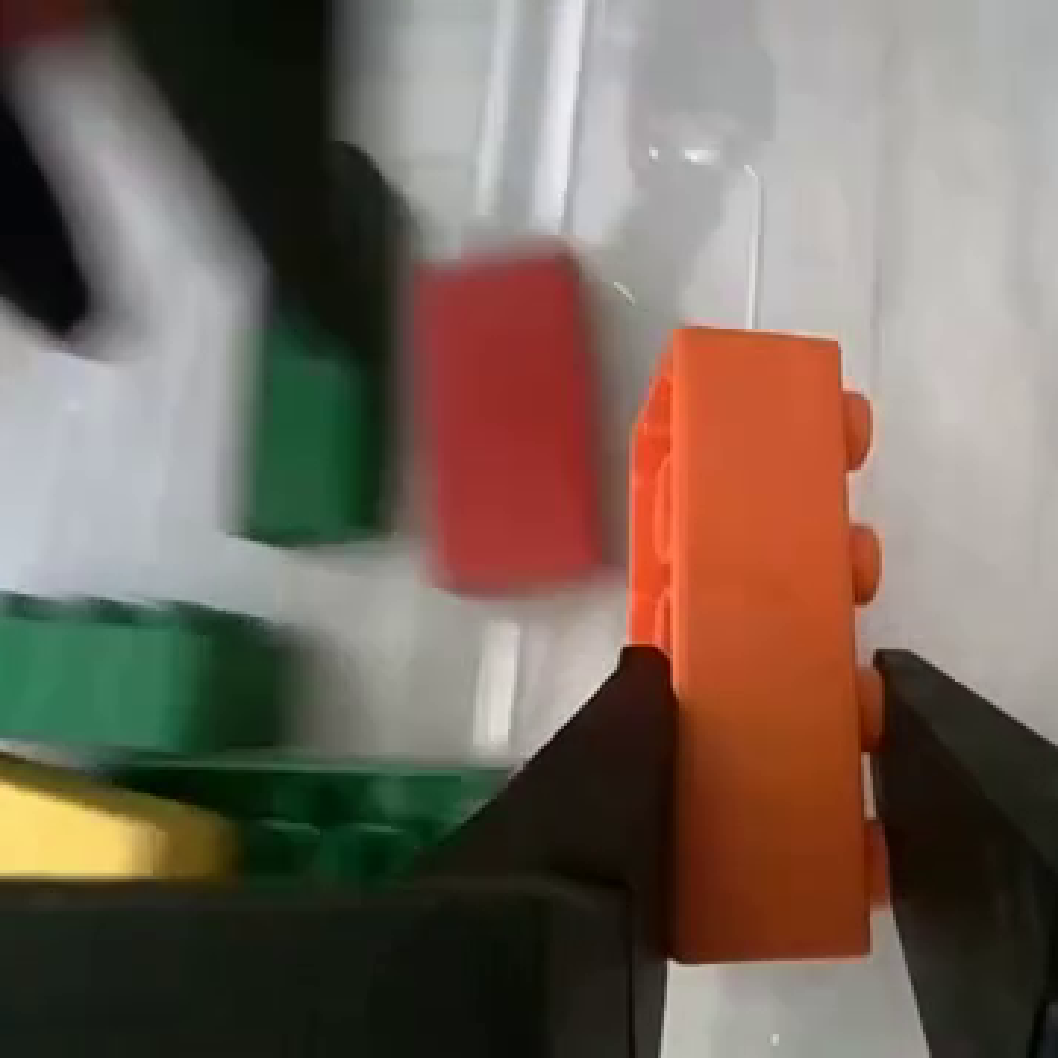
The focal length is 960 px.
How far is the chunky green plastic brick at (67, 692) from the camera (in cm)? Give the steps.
Physical size ≈ 2.3 cm
Edges: (64, 746), (73, 605)
Size in pixels = √((73 - 64)² + (746 - 605)²) = 141 px
Distance = focal length × physical size / size in pixels = 960 × 2.3 / 141 = 15.7 cm
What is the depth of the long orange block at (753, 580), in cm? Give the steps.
Physical size ≈ 6.0 cm
Edges: (751, 332), (757, 955)
Size in pixels = √((757 - 751)² + (955 - 332)²) = 623 px
Distance = focal length × physical size / size in pixels = 960 × 6.0 / 623 = 9.2 cm
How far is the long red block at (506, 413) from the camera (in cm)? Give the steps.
Physical size ≈ 6.0 cm
Edges: (492, 257), (522, 588)
Size in pixels = √((522 - 492)² + (588 - 257)²) = 332 px
Distance = focal length × physical size / size in pixels = 960 × 6.0 / 332 = 17.3 cm
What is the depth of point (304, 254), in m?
0.114
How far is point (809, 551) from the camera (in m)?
0.094
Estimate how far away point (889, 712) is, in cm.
9.0
